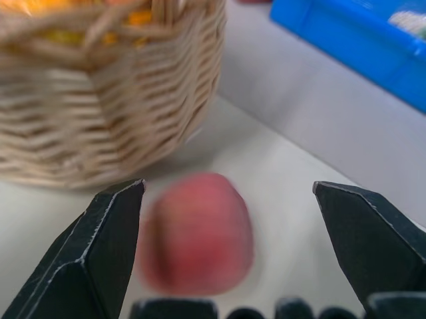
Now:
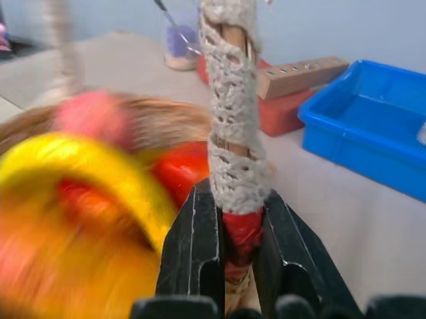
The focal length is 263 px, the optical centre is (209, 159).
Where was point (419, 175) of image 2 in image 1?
[373, 50]
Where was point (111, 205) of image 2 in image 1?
out of view
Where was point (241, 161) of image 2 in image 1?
out of view
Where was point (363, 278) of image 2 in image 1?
[301, 122]
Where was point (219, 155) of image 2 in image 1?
moved
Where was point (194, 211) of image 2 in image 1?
on the gripper
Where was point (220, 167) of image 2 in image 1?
moved
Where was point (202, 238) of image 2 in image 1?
on the gripper
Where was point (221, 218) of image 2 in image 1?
on the gripper
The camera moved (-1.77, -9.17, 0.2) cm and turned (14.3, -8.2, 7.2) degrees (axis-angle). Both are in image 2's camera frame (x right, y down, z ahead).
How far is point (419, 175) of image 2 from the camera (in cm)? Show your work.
In image 1: (373, 50)
Lens distortion: too large to triangulate
Depth by eye ≈ 27.8 cm
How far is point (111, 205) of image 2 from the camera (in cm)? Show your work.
In image 1: out of view, so can't triangulate
Depth by eye ≈ 13.2 cm
